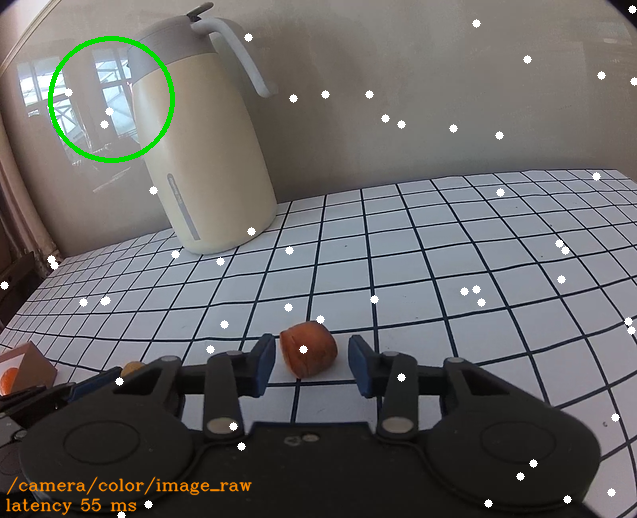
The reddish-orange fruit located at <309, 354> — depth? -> 15.6 centimeters
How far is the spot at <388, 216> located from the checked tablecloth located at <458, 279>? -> 11.8 centimeters
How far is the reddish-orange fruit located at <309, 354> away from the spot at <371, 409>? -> 4.5 centimeters
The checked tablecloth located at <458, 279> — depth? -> 20.1 centimeters
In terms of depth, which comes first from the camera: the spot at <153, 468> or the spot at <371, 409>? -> the spot at <153, 468>
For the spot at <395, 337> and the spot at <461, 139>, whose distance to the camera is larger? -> the spot at <461, 139>
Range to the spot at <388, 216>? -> 29.7 centimeters
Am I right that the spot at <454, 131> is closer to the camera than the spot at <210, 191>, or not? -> no
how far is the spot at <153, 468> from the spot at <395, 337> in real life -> 15.9 centimeters
